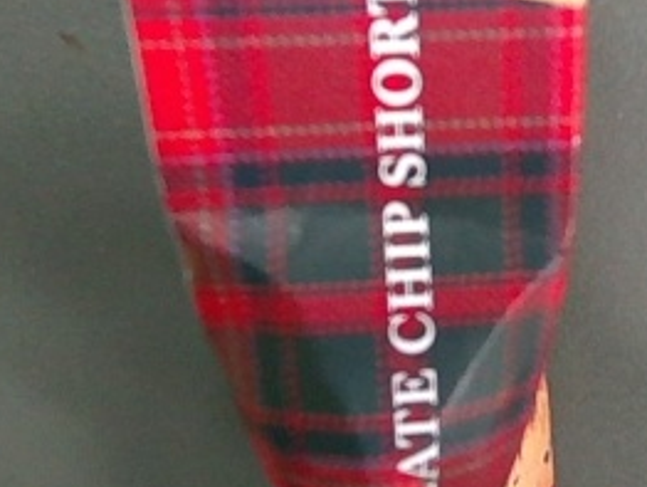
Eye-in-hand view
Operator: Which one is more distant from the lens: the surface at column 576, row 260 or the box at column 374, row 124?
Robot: surface at column 576, row 260
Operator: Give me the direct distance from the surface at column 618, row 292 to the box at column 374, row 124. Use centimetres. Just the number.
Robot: 11.4
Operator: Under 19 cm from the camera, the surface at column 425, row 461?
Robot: yes
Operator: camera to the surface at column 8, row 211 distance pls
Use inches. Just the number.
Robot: 7.3
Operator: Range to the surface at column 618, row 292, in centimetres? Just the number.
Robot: 18.3
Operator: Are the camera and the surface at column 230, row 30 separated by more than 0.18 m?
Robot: no
